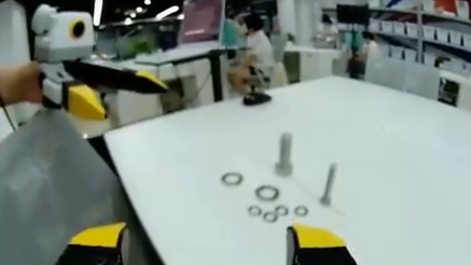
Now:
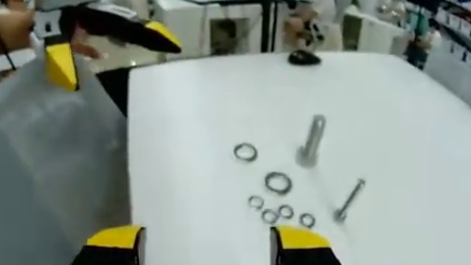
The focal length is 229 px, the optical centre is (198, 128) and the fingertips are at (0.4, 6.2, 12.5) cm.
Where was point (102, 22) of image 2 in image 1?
[97, 74]
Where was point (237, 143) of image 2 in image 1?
[223, 174]
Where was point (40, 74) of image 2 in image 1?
[51, 121]
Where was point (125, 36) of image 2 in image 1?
[119, 84]
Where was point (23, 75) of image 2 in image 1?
[35, 125]
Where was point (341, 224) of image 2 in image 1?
[329, 206]
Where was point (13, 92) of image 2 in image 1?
[29, 140]
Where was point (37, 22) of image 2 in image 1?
[47, 71]
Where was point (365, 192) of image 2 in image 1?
[340, 173]
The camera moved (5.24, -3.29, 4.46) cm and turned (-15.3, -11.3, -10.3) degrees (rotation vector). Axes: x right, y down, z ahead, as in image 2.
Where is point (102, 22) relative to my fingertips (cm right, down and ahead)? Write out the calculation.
In image 1: (97, 74)
Lens distortion: too large to triangulate
Depth by eye ≈ 22.6 cm
Right of the camera ≈ -11.0 cm
Down from the camera ≈ -12.2 cm
From the fingertips = (right, down, depth) - fingertips = (-11.0, -12.2, 22.6) - (0.4, 6.2, 12.5) = (-11.4, -18.4, 10.1) cm
If I closed now, would that point be between the fingertips? no
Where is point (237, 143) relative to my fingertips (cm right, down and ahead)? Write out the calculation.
In image 1: (223, 174)
Lens distortion: small
With the camera's turn undone = (223, 174) rotated by (15.3, 11.3, 10.3) degrees = (266, 121)
Parallax in x = 266 - 237 = 29 px
Pixels from centre = 266 - 198 = 68 px
Depth = (focal length · move right - pixels from centre · move ahead) / parallax = (229 · 5.24 - 68 · 4.46) / 29 = (1199.96 - 303.28) / 29 = 896.68 / 29 = 30.9 cm
Right of the camera = (x - centre x) · depth / focal length = (237 - 198) · 30.9 / 229 = 5.3 cm
Down from the camera = (y - centre y) · depth / focal length = (143 - 128) · 30.9 / 229 = 2.0 cm
From the fingertips = (right, down, depth) - fingertips = (5.3, 2.0, 30.9) - (0.4, 6.2, 12.5) = (4.9, -4.2, 18.4) cm
If I closed now, would that point be between the fingertips? no
